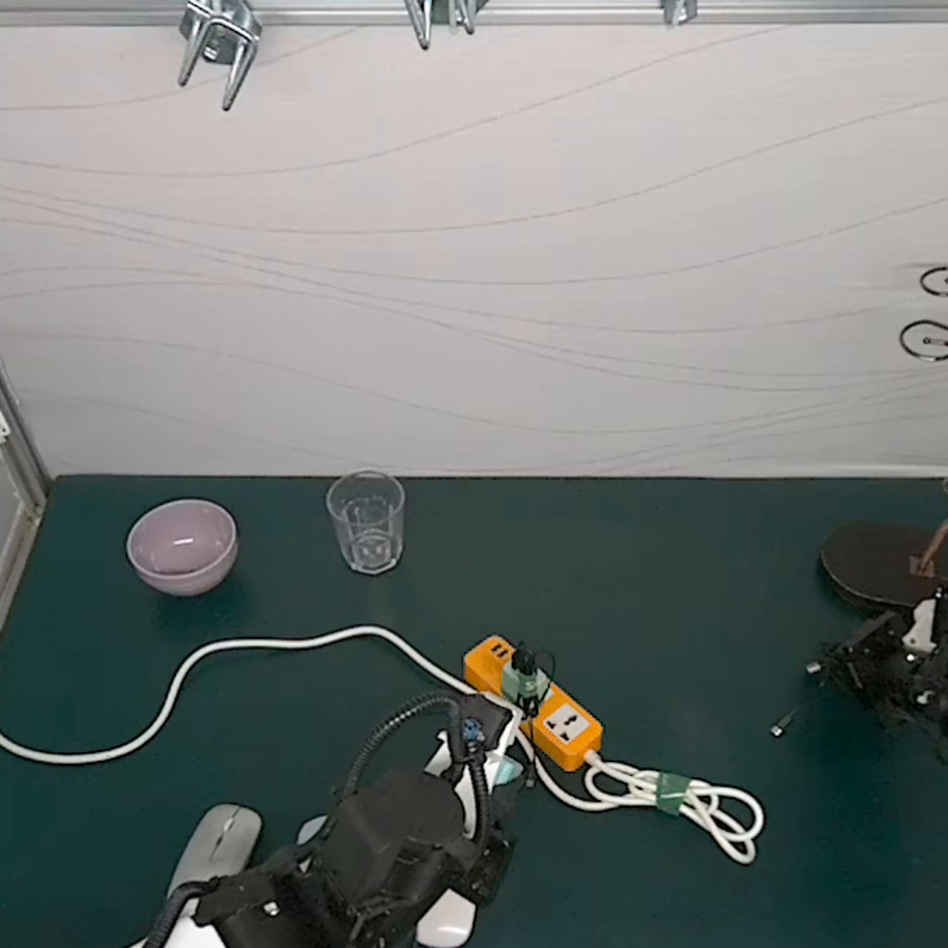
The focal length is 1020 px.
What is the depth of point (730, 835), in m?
0.937
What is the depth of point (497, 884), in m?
0.694
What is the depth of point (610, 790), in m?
0.970
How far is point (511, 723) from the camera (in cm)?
67.9
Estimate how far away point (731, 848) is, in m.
0.912
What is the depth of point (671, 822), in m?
0.949
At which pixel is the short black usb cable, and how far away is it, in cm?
(782, 730), 101.8 cm
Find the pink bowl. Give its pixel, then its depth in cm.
(182, 547), 113.0 cm
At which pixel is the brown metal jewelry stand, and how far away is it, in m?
(937, 573), 1.139 m
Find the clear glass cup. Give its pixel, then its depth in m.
(367, 508), 1.159 m
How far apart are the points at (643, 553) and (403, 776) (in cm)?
24.7
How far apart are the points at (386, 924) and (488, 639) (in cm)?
47.4
